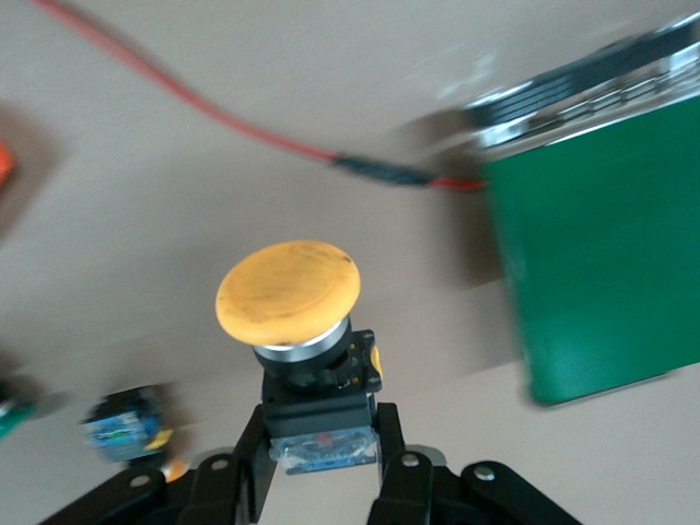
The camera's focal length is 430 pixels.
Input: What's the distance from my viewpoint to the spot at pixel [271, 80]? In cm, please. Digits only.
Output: 23.0
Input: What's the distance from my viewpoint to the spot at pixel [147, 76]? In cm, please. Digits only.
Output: 22.5
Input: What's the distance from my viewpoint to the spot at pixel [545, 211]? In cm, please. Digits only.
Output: 19.9
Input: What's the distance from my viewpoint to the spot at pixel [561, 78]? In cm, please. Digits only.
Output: 18.2
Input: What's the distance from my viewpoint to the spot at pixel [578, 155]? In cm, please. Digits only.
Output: 18.8
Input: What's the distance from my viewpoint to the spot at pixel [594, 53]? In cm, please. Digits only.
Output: 23.3
